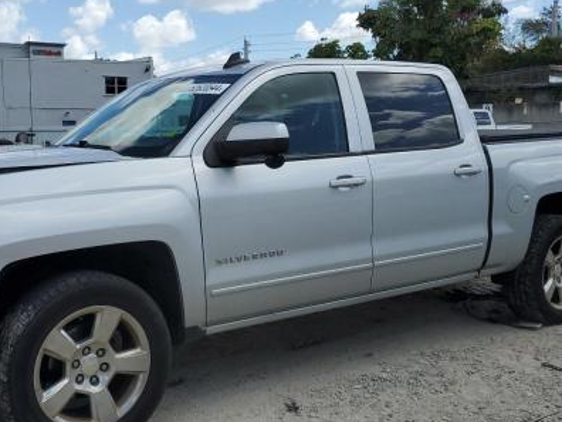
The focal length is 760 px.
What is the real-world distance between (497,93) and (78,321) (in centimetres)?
3633

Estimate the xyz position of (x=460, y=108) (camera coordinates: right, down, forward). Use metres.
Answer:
(1.22, -0.70, 5.27)

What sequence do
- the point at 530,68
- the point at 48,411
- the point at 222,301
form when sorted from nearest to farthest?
the point at 48,411
the point at 222,301
the point at 530,68

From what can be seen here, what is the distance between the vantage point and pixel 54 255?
3464mm

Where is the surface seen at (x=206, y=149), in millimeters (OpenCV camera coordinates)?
(-383, -313, 3855)

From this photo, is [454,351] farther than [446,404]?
Yes

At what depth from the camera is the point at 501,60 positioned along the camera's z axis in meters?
57.1

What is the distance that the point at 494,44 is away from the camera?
191 feet

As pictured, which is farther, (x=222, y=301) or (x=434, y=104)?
(x=434, y=104)

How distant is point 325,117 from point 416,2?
1515 inches

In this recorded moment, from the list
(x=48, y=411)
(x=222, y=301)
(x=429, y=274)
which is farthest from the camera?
(x=429, y=274)

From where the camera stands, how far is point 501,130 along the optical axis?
20.4ft

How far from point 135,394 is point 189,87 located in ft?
5.95

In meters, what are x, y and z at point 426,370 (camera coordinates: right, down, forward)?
(0.90, 0.99, 4.78)

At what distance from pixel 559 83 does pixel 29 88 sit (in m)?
22.5

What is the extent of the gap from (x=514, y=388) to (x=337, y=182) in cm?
158

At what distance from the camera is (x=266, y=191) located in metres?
4.00

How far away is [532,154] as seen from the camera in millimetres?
5522

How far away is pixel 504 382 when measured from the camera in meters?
4.57

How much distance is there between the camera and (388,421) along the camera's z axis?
396 cm

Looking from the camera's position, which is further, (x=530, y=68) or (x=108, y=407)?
(x=530, y=68)

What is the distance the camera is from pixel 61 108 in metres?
27.9

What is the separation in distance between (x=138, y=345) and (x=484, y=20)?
4142 cm
